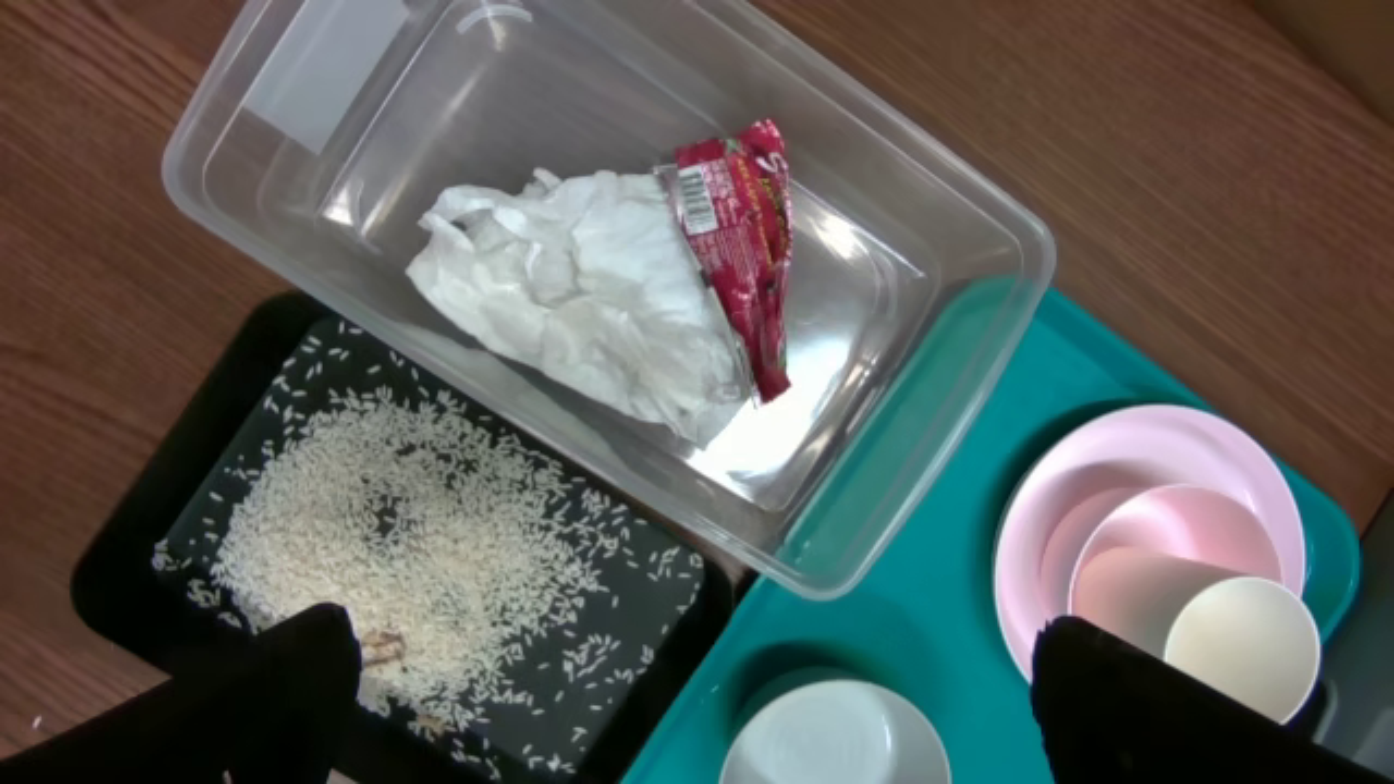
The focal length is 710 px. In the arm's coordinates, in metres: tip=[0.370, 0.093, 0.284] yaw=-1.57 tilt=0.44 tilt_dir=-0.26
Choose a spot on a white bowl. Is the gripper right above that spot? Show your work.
White bowl: pixel (839, 732)
Going straight down, the gripper lands at: (636, 438)
Error right in the picture ≈ 0.114 m
Error up in the picture ≈ -0.167 m
Picture right, in the arm's axes = (cos(yaw), sin(yaw)) = (cos(-1.57), sin(-1.57)) = (0.001, -1.000)
Picture up, in the arm's axes = (-sin(yaw), cos(yaw)) = (1.000, 0.001)
Move = error right × picture right + error up × picture up = 0.114 × (0.001, -1.000) + (-0.167) × (1.000, 0.001) = (-0.167, -0.114) m
New position = tip + move = (0.370, 0.093) + (-0.167, -0.114) = (0.203, -0.021) m
Distance to move = √((-0.167)² + (-0.114)²) = 0.202 m
Lined up (within 0.02 m)? 0.202 ≥ 0.02, so no
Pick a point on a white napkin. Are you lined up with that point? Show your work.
White napkin: pixel (563, 279)
Going straight down, the gripper lands at: (636, 438)
Error right in the picture ≈ -0.036 m
Error up in the picture ≈ 0.080 m
Picture right, in the arm's axes = (cos(yaw), sin(yaw)) = (cos(-1.57), sin(-1.57)) = (0.001, -1.000)
Picture up, in the arm's axes = (-sin(yaw), cos(yaw)) = (1.000, 0.001)
Move = error right × picture right + error up × picture up = -0.036 × (0.001, -1.000) + 0.080 × (1.000, 0.001) = (0.080, 0.036) m
New position = tip + move = (0.370, 0.093) + (0.080, 0.036) = (0.450, 0.129) m
Distance to move = √(0.080² + 0.036²) = 0.088 m
Lined up (within 0.02 m)? 0.088 ≥ 0.02, so no
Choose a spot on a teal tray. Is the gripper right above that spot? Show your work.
Teal tray: pixel (907, 632)
Going straight down, the gripper lands at: (636, 438)
Error right in the picture ≈ 0.154 m
Error up in the picture ≈ -0.112 m
Picture right, in the arm's axes = (cos(yaw), sin(yaw)) = (cos(-1.57), sin(-1.57)) = (0.001, -1.000)
Picture up, in the arm's axes = (-sin(yaw), cos(yaw)) = (1.000, 0.001)
Move = error right × picture right + error up × picture up = 0.154 × (0.001, -1.000) + (-0.112) × (1.000, 0.001) = (-0.112, -0.154) m
New position = tip + move = (0.370, 0.093) + (-0.112, -0.154) = (0.258, -0.061) m
Distance to move = √((-0.112)² + (-0.154)²) = 0.190 m
Lined up (within 0.02 m)? 0.190 ≥ 0.02, so no
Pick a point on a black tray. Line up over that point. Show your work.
Black tray: pixel (133, 606)
Going straight down, the gripper lands at: (636, 438)
Error right in the picture ≈ -0.254 m
Error up in the picture ≈ -0.085 m
Picture right, in the arm's axes = (cos(yaw), sin(yaw)) = (cos(-1.57), sin(-1.57)) = (0.001, -1.000)
Picture up, in the arm's axes = (-sin(yaw), cos(yaw)) = (1.000, 0.001)
Move = error right × picture right + error up × picture up = -0.254 × (0.001, -1.000) + (-0.085) × (1.000, 0.001) = (-0.085, 0.254) m
New position = tip + move = (0.370, 0.093) + (-0.085, 0.254) = (0.285, 0.347) m
Distance to move = √((-0.085)² + 0.254²) = 0.268 m
Lined up already (within 0.02 m)? 0.268 ≥ 0.02, so no
